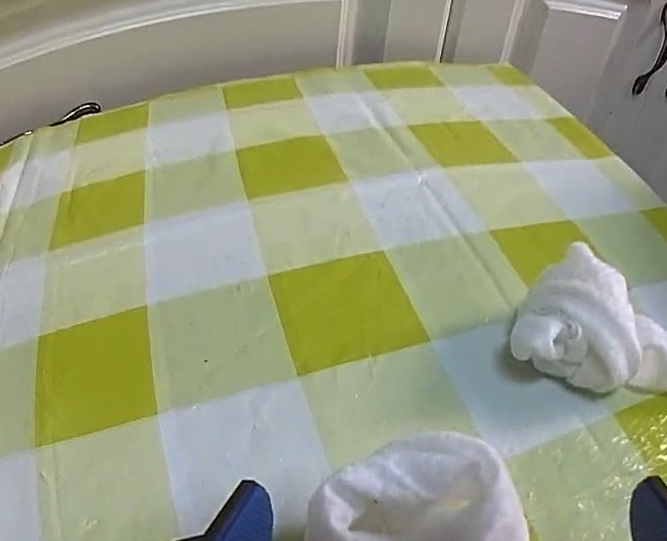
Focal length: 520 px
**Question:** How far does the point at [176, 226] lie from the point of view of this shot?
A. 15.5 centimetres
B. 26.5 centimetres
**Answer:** B

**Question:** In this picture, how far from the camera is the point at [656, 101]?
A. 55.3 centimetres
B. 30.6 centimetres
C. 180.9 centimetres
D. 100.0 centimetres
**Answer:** A

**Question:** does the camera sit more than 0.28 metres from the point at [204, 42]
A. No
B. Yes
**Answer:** B

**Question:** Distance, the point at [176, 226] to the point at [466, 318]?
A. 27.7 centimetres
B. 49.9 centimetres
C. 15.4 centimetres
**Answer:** C

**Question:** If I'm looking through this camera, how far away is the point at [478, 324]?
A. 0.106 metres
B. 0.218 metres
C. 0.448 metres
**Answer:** B

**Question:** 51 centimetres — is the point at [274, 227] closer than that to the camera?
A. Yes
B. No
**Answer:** A

